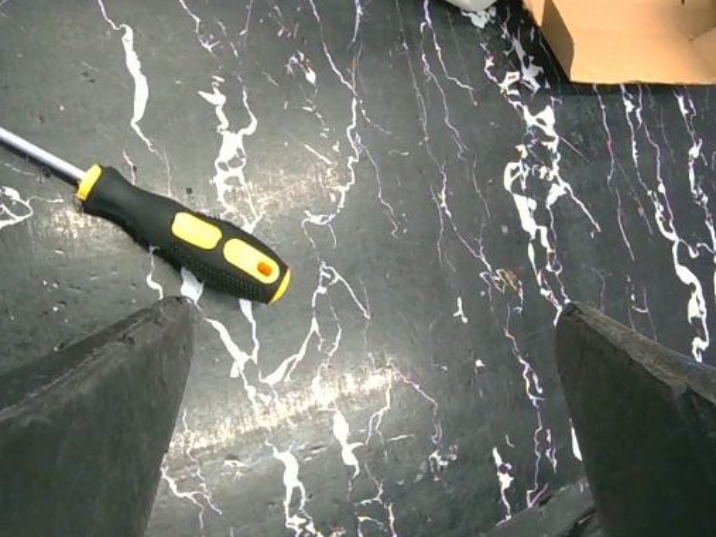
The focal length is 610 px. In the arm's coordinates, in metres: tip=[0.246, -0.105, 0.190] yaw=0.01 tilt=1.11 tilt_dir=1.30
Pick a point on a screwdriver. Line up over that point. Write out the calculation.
Screwdriver: at (236, 264)
Going straight down, the gripper lands at: (205, 324)
Error right in the picture ~ 0.006 m
Error up in the picture ~ 0.027 m
Picture right, in the arm's axes = (cos(yaw), sin(yaw)) = (cos(0.01), sin(0.01)) = (1.000, 0.010)
Picture up, in the arm's axes = (-sin(yaw), cos(yaw)) = (-0.010, 1.000)
Move = error right * picture right + error up * picture up = 0.006 * (1.000, 0.010) + 0.027 * (-0.010, 1.000) = (0.006, 0.027) m
Goal = tip + move = (0.246, -0.105) + (0.006, 0.027) = (0.252, -0.078) m
Distance to move = sqrt(0.006**2 + 0.027**2) = 0.028 m
Already lined up (within 0.02 m)? 0.028 >= 0.02, so no
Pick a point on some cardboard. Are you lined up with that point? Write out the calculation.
Cardboard: at (644, 20)
Going straight down, the gripper lands at: (205, 324)
Error right in the picture ~ 0.333 m
Error up in the picture ~ 0.245 m
Picture right, in the arm's axes = (cos(yaw), sin(yaw)) = (cos(0.01), sin(0.01)) = (1.000, 0.010)
Picture up, in the arm's axes = (-sin(yaw), cos(yaw)) = (-0.010, 1.000)
Move = error right * picture right + error up * picture up = 0.333 * (1.000, 0.010) + 0.245 * (-0.010, 1.000) = (0.331, 0.248) m
Goal = tip + move = (0.246, -0.105) + (0.331, 0.248) = (0.577, 0.143) m
Distance to move = sqrt(0.331**2 + 0.248**2) = 0.414 m
Lined up (within 0.02 m)? 0.414 >= 0.02, so no
